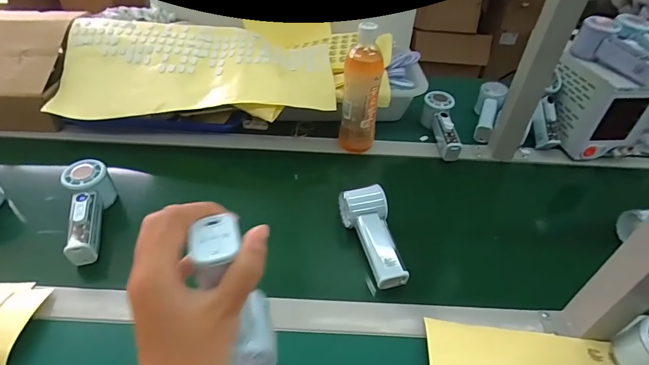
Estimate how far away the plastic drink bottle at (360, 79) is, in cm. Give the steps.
Edge pixels: (367, 21), (357, 153)
Real span ~ 22.0 cm
Span in the image = sqrt((367 - 357)**2 + (153 - 21)**2) = 132 px
Focal length ~ 370 px
Depth = focal length * real span / span in the image = 370 * 22.0 / 132 = 61.7 cm
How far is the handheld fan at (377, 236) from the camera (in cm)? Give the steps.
Edge pixels: (358, 188), (388, 289)
Real span ~ 14.5 cm
Span in the image = sqrt((388 - 358)**2 + (289 - 188)**2) = 105 px
Depth = focal length * real span / span in the image = 370 * 14.5 / 105 = 51.1 cm
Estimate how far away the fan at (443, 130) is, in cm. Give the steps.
Edge pixels: (435, 90), (447, 161)
Real span ~ 13.8 cm
Span in the image = sqrt((447 - 435)**2 + (161 - 90)**2) = 72 px
Depth = focal length * real span / span in the image = 370 * 13.8 / 72 = 70.9 cm
